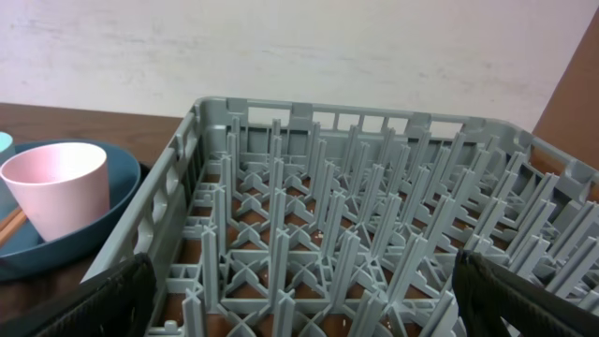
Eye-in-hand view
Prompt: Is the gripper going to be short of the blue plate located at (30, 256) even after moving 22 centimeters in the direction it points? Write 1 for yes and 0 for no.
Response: 0

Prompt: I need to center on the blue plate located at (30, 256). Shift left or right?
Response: Left.

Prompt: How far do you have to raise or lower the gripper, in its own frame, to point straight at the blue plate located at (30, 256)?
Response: 9.6 centimeters down.

